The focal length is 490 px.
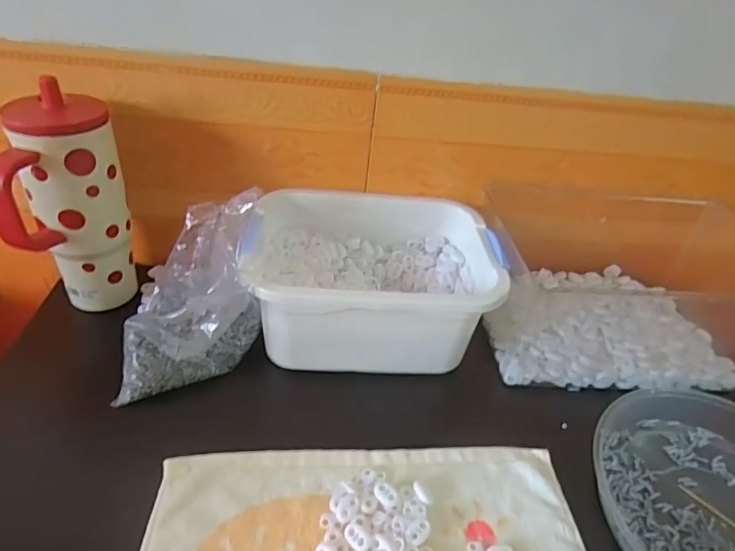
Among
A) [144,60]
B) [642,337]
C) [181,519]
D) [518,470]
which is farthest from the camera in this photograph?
[642,337]

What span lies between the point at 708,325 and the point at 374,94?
0.489 m

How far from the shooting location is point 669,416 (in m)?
0.501

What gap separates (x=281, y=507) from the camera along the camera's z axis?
1.272ft

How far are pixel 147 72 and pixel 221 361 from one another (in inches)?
11.93

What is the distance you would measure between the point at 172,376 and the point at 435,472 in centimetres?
26.0

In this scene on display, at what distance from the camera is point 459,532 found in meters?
0.387

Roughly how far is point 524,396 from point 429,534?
0.231m

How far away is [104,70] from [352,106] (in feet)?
0.821

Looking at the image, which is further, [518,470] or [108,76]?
[108,76]

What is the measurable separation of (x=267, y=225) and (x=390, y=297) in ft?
0.635

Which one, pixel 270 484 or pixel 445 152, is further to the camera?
pixel 445 152

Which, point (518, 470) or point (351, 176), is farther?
point (351, 176)

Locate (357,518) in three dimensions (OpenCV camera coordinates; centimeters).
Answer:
(-0.8, 18.9, 38.1)

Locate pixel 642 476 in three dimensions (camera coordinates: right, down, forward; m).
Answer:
(0.252, 0.184, 0.447)

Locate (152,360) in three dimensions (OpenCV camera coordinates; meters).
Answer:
(-0.203, 0.080, 0.460)

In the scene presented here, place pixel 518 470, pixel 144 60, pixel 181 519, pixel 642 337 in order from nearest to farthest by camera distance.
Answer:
pixel 181 519, pixel 518 470, pixel 144 60, pixel 642 337

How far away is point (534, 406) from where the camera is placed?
55.1cm

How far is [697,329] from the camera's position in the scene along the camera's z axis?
601mm

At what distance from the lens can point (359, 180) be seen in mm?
573

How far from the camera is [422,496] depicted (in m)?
0.399

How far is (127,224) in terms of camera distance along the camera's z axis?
52.0cm

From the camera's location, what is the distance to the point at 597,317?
0.592 m
